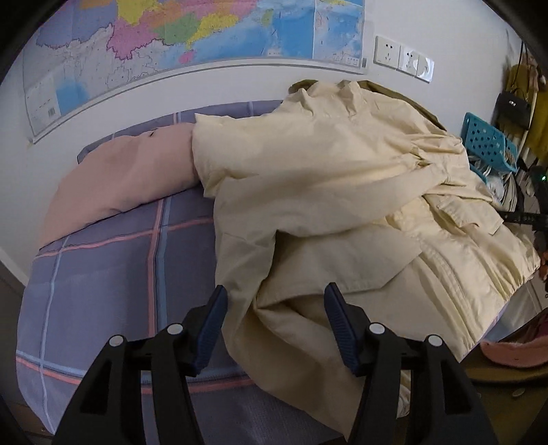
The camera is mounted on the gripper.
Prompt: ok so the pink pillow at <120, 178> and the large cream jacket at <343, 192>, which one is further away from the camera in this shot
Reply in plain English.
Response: Of the pink pillow at <120, 178> and the large cream jacket at <343, 192>, the one farther from the camera is the pink pillow.

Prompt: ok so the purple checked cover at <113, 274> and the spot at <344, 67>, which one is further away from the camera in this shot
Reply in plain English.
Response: Of the purple checked cover at <113, 274> and the spot at <344, 67>, the one farther from the camera is the spot at <344, 67>.

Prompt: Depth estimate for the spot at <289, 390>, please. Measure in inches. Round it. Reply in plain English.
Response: Along the camera's viewing axis, the spot at <289, 390> is 4in out.

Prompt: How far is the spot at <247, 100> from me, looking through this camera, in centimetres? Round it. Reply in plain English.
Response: From the lens, the spot at <247, 100> is about 40cm away.

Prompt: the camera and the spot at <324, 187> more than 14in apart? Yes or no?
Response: No.

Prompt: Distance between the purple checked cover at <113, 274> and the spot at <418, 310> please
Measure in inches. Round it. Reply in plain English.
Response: Going straight from the purple checked cover at <113, 274> to the spot at <418, 310> covers 11in.

